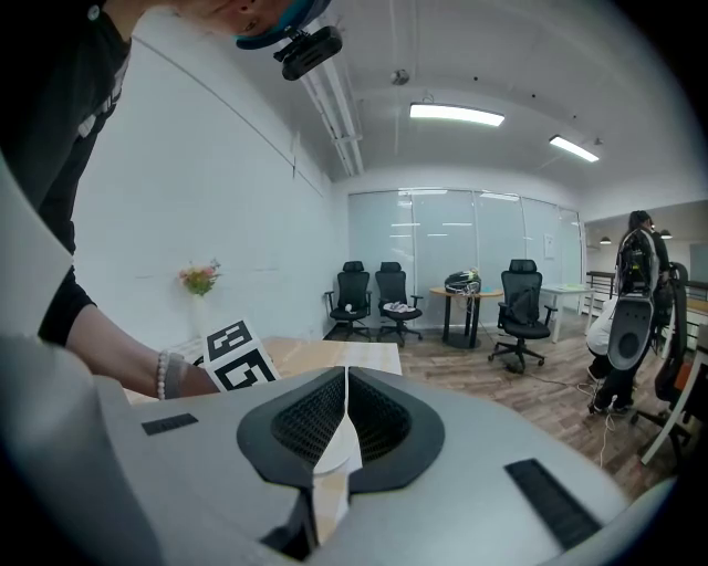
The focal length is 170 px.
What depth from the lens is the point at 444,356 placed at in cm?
166.1

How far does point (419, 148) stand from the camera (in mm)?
2153

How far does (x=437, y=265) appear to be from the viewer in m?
2.375

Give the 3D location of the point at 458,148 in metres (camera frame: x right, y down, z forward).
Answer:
(1.747, -2.188, 2.024)

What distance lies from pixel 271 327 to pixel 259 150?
52.00 inches

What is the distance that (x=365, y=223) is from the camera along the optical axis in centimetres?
250.5

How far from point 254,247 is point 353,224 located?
1792mm

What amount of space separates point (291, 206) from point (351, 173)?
57.15 inches

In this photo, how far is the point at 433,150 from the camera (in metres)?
2.118

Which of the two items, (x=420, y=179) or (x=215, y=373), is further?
(x=420, y=179)

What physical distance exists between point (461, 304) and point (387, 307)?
1.227m

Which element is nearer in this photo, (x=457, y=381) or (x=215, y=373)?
(x=215, y=373)

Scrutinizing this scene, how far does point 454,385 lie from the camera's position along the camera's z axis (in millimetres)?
1186

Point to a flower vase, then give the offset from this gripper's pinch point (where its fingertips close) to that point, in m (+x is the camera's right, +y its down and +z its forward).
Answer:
(199, 282), offset (-0.621, -0.056, 0.454)

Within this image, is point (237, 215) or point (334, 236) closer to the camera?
point (237, 215)

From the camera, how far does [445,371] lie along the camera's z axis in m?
1.385

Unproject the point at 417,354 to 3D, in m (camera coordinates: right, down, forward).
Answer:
(0.766, 0.820, 1.777)

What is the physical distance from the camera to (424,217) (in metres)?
2.327
